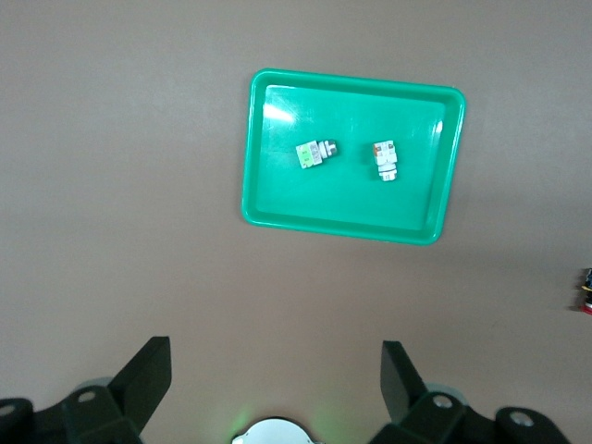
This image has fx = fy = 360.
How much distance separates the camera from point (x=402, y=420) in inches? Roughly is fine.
About 4 inches.
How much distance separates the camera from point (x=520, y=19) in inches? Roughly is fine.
About 21 inches.
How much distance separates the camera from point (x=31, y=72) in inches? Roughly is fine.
About 24 inches.
